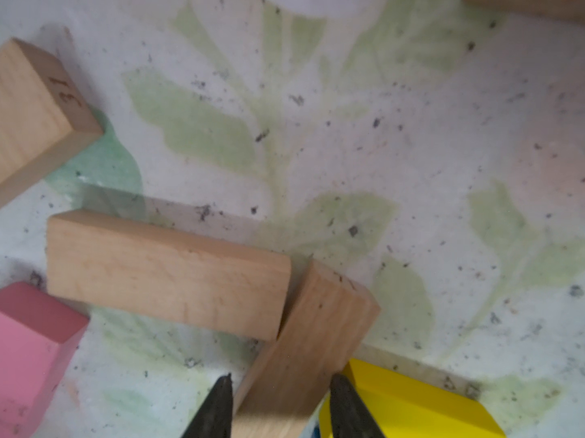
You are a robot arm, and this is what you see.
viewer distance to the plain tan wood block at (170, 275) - 3 in
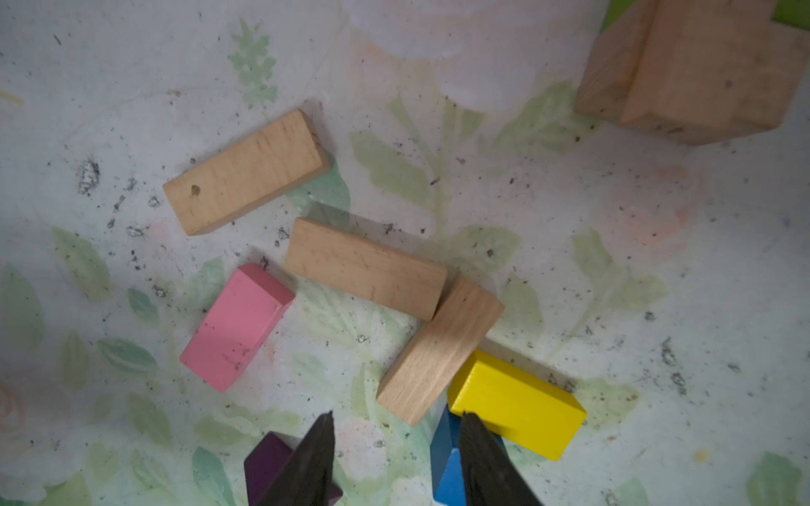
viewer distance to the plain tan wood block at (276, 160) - 5 in
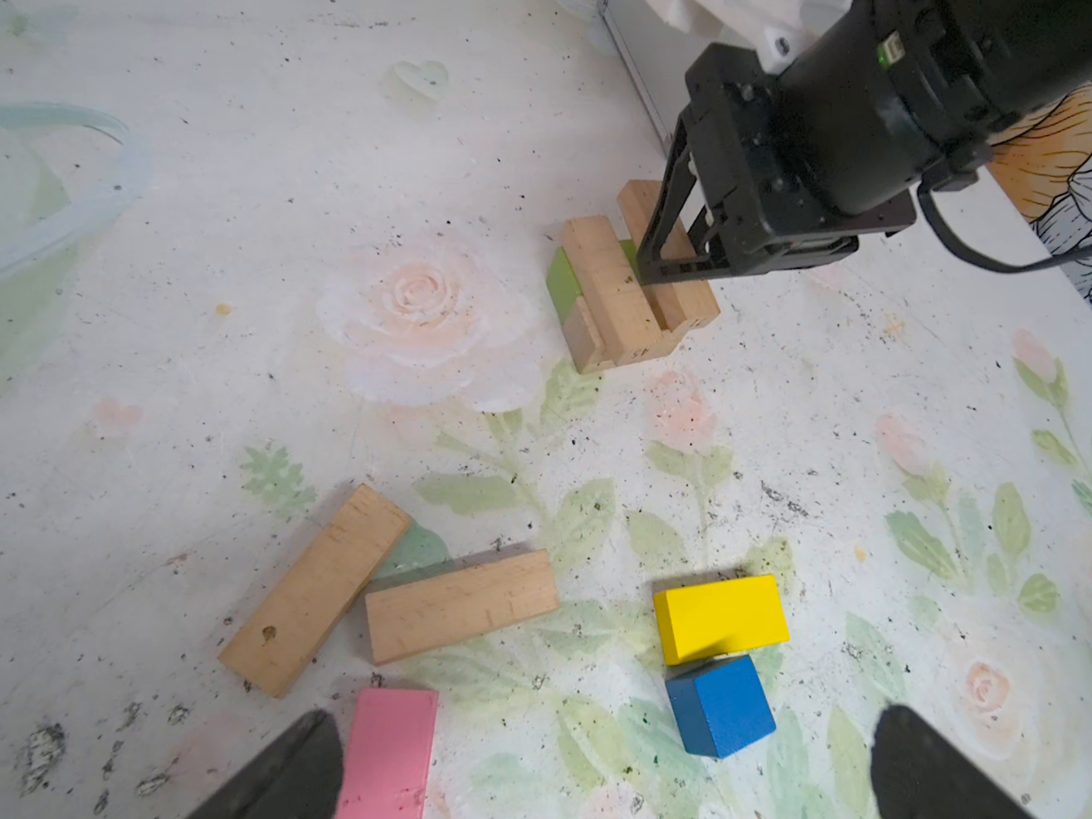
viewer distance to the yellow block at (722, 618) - 10 in
